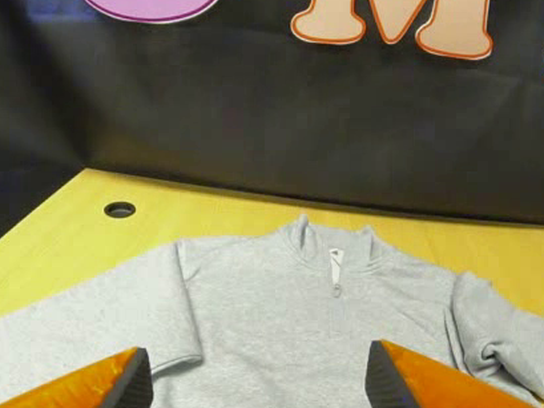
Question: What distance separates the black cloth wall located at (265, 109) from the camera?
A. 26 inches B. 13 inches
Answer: A

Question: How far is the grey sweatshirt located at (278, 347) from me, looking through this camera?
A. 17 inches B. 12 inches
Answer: A

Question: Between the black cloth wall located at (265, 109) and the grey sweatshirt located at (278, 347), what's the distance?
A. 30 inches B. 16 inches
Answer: B

